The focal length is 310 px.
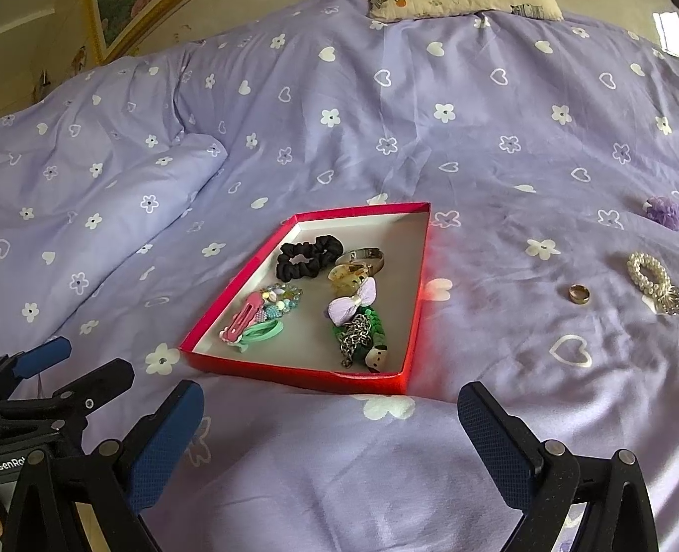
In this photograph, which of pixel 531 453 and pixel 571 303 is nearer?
pixel 531 453

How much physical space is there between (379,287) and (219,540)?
0.854 feet

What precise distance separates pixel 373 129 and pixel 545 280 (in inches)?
18.36

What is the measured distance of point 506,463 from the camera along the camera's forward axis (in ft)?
0.217

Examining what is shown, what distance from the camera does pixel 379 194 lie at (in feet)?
1.690

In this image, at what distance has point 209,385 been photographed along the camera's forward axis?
0.730 ft

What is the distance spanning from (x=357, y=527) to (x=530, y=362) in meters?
0.160

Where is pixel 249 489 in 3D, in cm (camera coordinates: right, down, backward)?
(-4.6, 10.9, -12.5)

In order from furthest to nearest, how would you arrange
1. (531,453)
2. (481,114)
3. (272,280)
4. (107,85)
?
(107,85), (481,114), (272,280), (531,453)

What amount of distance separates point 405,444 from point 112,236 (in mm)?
665

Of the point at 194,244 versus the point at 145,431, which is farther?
the point at 194,244

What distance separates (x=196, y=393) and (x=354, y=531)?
96 mm

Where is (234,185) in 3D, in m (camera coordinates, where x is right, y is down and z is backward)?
(-0.254, -0.224, -0.695)

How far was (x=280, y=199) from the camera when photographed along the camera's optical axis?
587 mm

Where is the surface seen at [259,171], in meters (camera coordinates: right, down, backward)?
(-0.187, -0.249, -0.680)

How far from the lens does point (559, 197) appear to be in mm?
352

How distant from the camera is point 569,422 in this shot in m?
0.127

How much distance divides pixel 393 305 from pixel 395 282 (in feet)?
0.120

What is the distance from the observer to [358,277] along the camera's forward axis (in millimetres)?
295

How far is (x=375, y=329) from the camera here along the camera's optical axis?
24.5 centimetres

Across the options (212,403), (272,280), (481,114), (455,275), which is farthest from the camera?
(481,114)

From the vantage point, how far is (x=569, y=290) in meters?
0.229

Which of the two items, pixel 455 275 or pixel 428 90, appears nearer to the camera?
pixel 455 275
